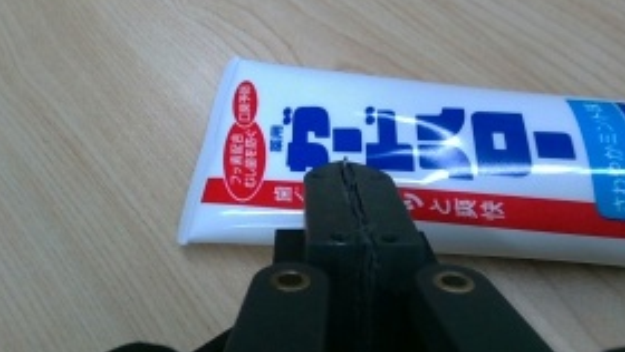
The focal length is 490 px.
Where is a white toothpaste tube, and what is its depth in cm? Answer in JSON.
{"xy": [539, 177], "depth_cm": 11.4}
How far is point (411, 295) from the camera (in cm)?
7.1
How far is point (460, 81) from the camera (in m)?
0.154
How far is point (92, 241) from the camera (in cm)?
14.2
